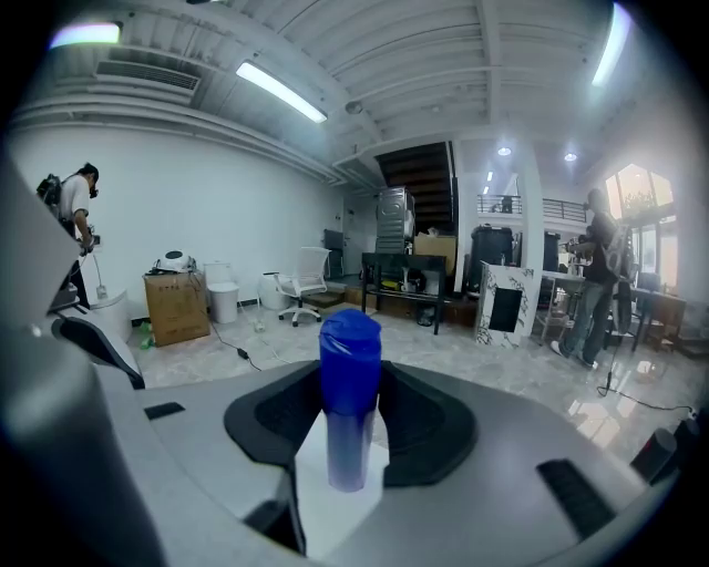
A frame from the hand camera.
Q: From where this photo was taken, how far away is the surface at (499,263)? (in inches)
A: About 72.2 in.
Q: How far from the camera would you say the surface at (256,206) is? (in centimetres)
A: 238.8 cm from the camera.
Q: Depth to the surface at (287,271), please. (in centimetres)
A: That's 305.7 cm.
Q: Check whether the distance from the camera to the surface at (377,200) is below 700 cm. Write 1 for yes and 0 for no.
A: 1
